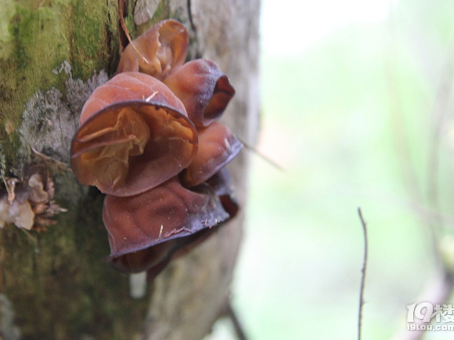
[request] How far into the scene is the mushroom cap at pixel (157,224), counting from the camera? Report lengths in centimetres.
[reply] 17.8 cm
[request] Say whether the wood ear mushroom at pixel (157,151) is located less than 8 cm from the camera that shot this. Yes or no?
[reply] No
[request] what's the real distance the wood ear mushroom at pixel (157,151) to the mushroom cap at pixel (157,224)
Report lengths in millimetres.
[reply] 28 mm
